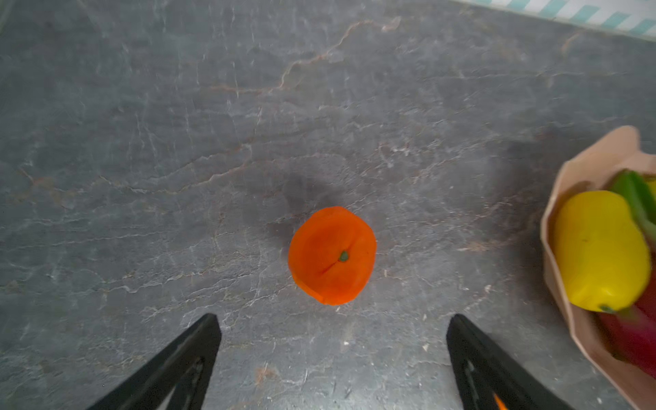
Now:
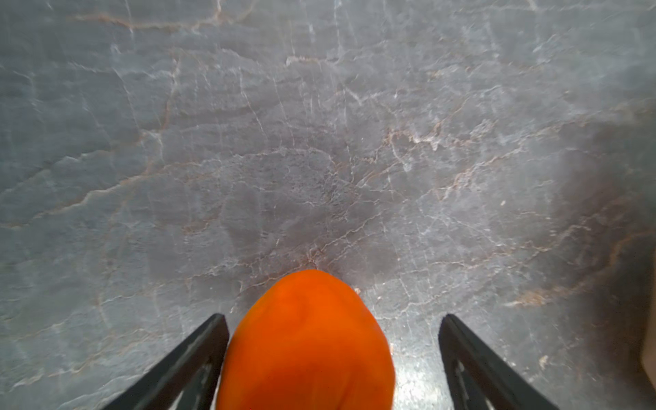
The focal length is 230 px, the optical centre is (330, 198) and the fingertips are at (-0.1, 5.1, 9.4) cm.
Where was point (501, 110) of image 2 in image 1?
[446, 133]
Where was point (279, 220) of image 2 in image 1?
[316, 193]
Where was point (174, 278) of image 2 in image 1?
[256, 223]
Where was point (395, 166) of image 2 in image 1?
[383, 164]
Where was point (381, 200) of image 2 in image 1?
[375, 183]
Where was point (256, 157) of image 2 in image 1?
[302, 158]
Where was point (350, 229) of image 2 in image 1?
[357, 199]
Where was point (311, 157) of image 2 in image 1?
[333, 158]
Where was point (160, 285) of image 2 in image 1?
[248, 227]
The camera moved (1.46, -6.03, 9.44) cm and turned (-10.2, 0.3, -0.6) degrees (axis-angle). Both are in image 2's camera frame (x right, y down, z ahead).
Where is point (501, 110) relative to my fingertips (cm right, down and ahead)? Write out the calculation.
Same point in image 1: (446, 133)
Lens distortion: small
Without the rotation = (446, 133) rotated by (10.2, -0.3, 0.6) degrees = (453, 88)
Shift in x = 453 − 501 = -48 px
Pixels from centre = 453 − 330 = 123 px
Depth = (focal length × move right − pixels from centre × move ahead) ÷ shift = (230 × 1.46 − 123 × 9.44) ÷ (-48) = (335.8 − 1161.12) ÷ (-48) = -825.32 ÷ (-48) = 17.2 cm
Right of the camera ≈ 12.7 cm
Down from the camera ≈ -6.2 cm
From the fingertips = (right, down, depth) − fingertips = (12.7, -6.2, 17.2) − (-0.1, 5.1, 9.4) = (12.8, -11.3, 7.8) cm
Is that point where the fingertips would close? no
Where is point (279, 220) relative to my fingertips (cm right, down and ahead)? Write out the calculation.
Same point in image 1: (316, 193)
Lens distortion: small
Without the rotation = (316, 193) rotated by (10.2, -0.3, 0.6) degrees = (315, 151)
Shift in y = 151 − 220 = -69 px
Pixels from centre = 151 − 198 = -47 px
Depth = (focal length × move down − pixels from centre × move ahead) ÷ shift = (230 × (-6.03) − (-47) × 9.44) ÷ (-69) = (-1386.9 − (-443.68)) ÷ (-69) = -943.22 ÷ (-69) = 13.7 cm
Right of the camera = (x − centre x) × depth ÷ focal length = (279 − 330) × 13.7 ÷ 230 = -3.0 cm
Down from the camera = (y − centre y) × depth ÷ focal length = (220 − 198) × 13.7 ÷ 230 = 1.3 cm
From the fingertips = (right, down, depth) − fingertips = (-3.0, 1.3, 13.7) − (-0.1, 5.1, 9.4) = (-2.9, -3.8, 4.3) cm
Is that point where the fingertips would close? no
